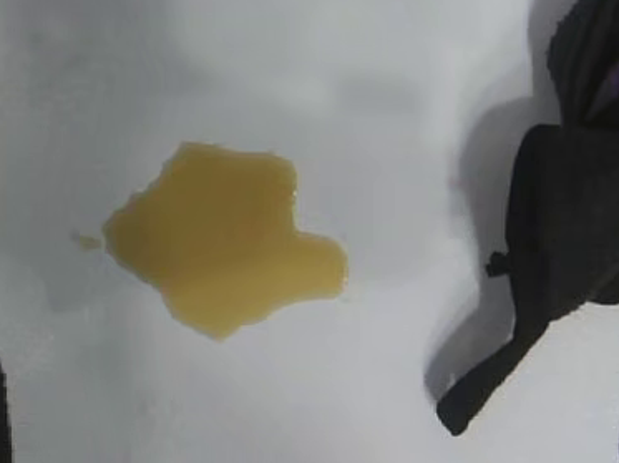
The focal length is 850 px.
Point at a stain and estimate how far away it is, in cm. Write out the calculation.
Position in the image: (208, 234)
Edge pixels: (163, 171), (295, 303)
Size in the image = √((295 − 163)² + (303 − 171)²) = 187 px
Real size ≈ 5.9 cm
Depth = focal length × real size ÷ size in the image = 850 × 5.9 ÷ 187 = 26.8 cm
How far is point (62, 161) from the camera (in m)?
0.280
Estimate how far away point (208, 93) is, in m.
0.264
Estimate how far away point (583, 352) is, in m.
0.242
